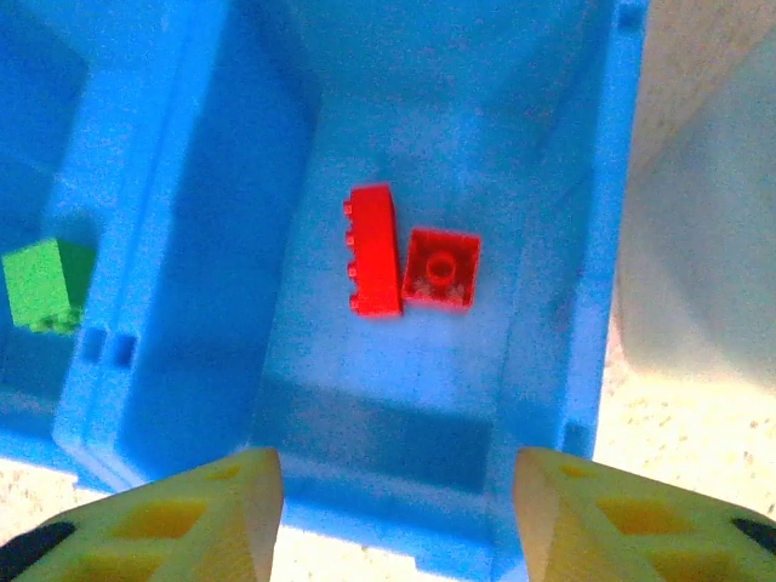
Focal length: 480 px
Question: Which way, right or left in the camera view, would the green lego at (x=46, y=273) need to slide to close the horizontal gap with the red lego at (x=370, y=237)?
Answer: right

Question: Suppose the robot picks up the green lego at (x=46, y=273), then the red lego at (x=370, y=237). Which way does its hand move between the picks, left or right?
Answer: right

